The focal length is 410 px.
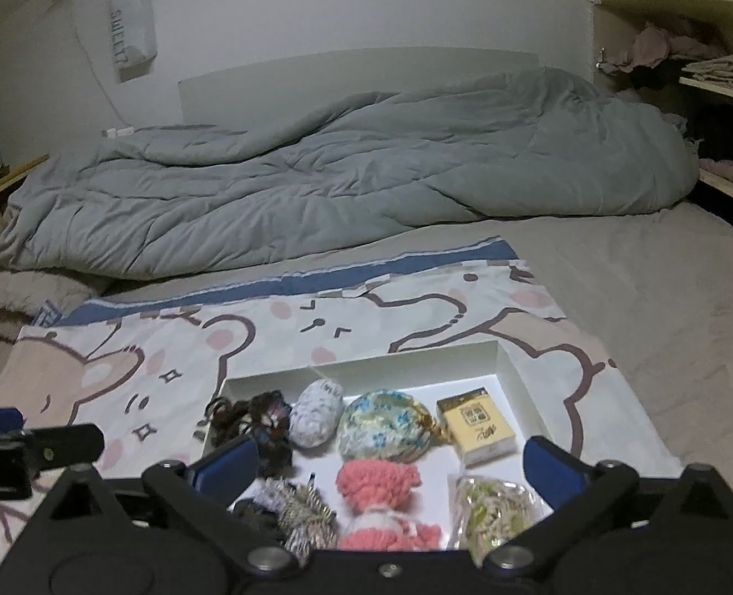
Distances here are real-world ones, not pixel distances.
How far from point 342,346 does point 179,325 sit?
275 millimetres

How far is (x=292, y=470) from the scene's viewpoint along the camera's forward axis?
0.375 meters

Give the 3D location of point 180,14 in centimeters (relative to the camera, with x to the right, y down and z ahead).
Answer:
(-59.6, -90.3, 97.0)

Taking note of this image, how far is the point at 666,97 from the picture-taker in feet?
3.105

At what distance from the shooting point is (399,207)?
829mm

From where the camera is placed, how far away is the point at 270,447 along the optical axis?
36.4 centimetres

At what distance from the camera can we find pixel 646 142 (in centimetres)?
82.7

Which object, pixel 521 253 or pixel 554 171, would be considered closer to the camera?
pixel 521 253

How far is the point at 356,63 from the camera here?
3.685ft

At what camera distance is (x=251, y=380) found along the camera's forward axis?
1.445 feet

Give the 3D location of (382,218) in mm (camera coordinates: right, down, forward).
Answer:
(30, -162, 831)

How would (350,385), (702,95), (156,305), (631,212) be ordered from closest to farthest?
(350,385) < (156,305) < (631,212) < (702,95)

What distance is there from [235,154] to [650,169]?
1.067 m

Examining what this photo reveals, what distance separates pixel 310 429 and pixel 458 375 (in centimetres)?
17.9

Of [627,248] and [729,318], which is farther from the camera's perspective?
[627,248]

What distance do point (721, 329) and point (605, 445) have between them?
35.8 centimetres

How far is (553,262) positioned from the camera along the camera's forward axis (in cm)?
68.4
